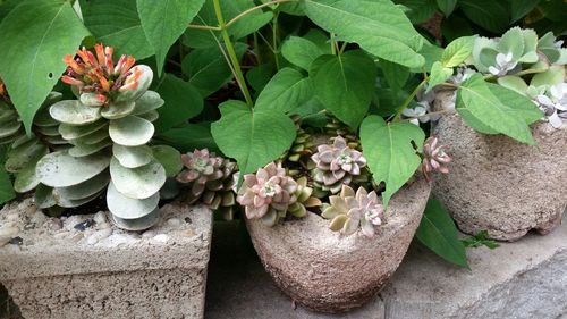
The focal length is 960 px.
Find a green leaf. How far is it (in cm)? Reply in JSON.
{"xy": [391, 152], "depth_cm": 100.9}
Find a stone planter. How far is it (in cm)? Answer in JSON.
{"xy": [337, 255], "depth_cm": 101.2}
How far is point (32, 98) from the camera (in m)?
0.930
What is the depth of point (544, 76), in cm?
118.3
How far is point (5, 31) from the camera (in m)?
0.957
